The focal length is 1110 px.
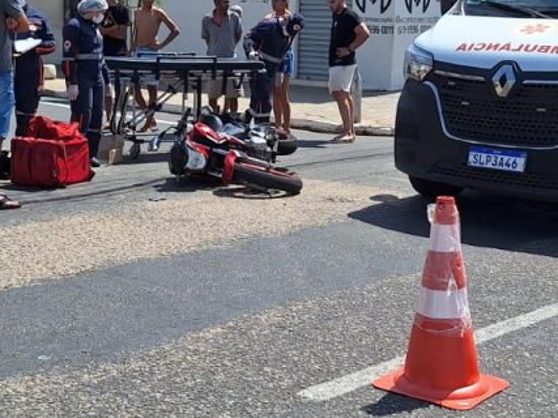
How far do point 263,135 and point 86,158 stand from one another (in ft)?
5.56

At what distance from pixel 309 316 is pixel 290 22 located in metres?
7.68

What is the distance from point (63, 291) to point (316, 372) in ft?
5.93

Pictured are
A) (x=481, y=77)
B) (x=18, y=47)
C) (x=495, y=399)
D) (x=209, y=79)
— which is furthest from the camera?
(x=209, y=79)

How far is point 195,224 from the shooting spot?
788 centimetres

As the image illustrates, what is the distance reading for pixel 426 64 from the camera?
7.88 m

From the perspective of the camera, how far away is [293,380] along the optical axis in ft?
15.2

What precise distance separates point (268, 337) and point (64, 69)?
21.2ft

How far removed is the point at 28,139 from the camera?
9.20 m

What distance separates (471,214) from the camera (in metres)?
8.32

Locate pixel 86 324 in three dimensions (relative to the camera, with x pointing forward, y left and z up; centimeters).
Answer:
(536, 93, -56)

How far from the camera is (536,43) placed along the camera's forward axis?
748 cm

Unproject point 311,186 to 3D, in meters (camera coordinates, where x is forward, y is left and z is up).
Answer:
(9.75, -0.28, 0.20)

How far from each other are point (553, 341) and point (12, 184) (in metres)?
5.44

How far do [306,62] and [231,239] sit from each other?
47.7 ft

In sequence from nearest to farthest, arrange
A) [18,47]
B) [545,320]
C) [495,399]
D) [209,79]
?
[495,399] → [545,320] → [18,47] → [209,79]

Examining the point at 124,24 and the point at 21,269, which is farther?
the point at 124,24

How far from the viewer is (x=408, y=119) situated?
26.3 ft

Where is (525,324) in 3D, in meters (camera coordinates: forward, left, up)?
(5.51, -1.21, -0.57)

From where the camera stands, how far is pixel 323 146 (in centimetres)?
1277

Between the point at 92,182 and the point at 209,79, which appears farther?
the point at 209,79

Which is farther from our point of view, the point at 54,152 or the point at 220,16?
the point at 220,16

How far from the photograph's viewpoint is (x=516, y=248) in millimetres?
7228
